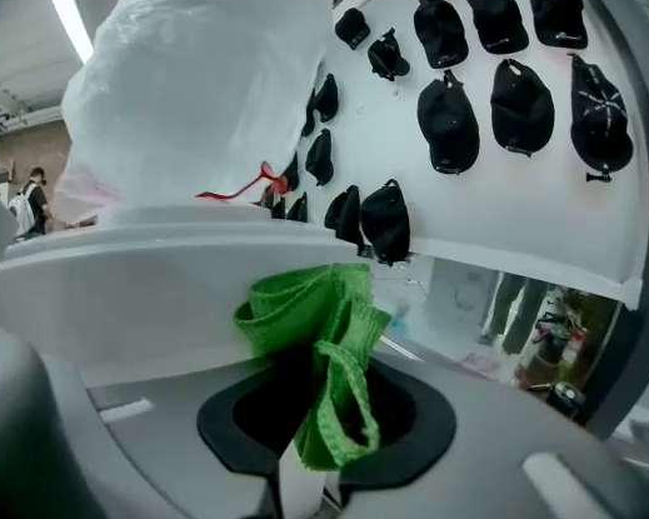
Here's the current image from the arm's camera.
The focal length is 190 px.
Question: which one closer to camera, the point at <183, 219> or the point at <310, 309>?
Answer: the point at <310, 309>

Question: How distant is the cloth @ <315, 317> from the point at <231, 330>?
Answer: 5.2 cm

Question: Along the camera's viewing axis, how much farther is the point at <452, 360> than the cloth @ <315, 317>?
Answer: 41.9 cm

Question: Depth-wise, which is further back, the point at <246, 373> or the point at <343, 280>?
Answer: the point at <343, 280>

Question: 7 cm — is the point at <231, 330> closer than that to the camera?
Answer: no

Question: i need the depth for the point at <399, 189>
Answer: 51.0 cm

